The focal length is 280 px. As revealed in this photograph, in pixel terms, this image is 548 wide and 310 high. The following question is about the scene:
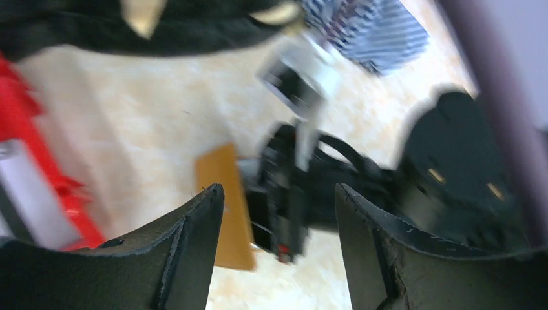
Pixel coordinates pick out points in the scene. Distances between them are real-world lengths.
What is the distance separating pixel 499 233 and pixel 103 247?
171mm

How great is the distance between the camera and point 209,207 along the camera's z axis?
0.117 meters

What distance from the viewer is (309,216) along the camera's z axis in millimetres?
201

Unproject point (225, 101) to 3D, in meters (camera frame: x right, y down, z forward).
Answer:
(-0.060, -0.062, 0.320)

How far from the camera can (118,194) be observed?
0.849 feet

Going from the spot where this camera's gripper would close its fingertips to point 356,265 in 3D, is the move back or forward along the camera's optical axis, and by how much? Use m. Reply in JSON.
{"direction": "back", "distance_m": 0.040}

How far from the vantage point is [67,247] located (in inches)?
9.26

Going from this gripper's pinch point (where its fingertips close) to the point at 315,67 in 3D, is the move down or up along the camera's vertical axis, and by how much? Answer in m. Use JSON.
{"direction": "up", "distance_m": 0.071}

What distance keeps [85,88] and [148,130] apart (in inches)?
2.69

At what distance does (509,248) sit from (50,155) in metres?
0.275

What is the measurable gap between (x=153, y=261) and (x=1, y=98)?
19.7 centimetres

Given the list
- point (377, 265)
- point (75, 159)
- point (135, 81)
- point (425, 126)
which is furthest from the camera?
point (135, 81)

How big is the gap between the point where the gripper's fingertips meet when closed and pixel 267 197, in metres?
0.070

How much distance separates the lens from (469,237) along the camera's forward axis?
0.145 metres

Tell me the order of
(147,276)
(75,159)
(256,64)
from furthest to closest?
(256,64)
(75,159)
(147,276)

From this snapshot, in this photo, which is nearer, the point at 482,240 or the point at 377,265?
the point at 377,265

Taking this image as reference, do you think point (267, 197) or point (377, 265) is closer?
point (377, 265)

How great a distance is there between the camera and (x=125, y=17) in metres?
0.255

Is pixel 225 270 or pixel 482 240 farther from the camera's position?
pixel 225 270

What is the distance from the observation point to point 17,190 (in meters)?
0.230

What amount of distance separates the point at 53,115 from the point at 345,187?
0.268 m

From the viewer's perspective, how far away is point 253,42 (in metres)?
0.337

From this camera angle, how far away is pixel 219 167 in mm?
241

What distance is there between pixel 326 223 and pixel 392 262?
12.8cm

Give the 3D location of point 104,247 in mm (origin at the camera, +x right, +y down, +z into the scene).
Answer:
(-44, 23, 70)

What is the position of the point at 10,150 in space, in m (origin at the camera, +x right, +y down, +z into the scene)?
(-0.227, -0.004, 0.234)

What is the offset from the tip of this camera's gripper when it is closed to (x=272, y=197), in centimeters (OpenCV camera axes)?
(-0.5, 1.2, 5.7)
